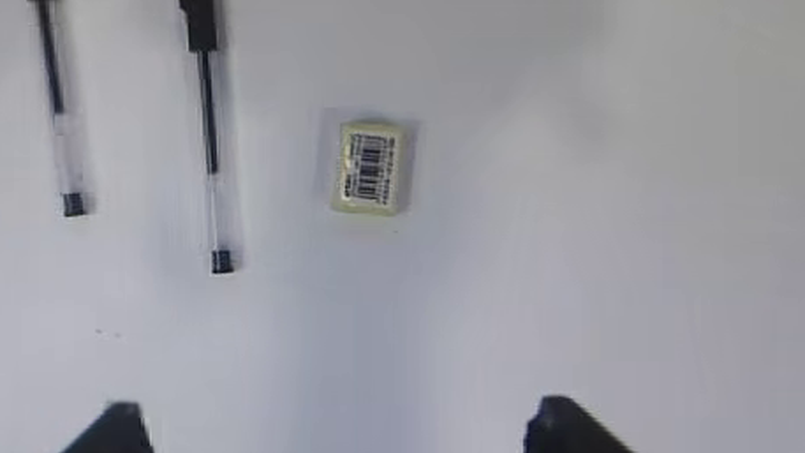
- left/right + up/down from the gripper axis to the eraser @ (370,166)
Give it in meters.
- It's 0.017m right and 0.028m down in the gripper's frame.
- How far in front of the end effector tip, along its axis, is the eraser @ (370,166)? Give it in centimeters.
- I'd say 18.8cm.
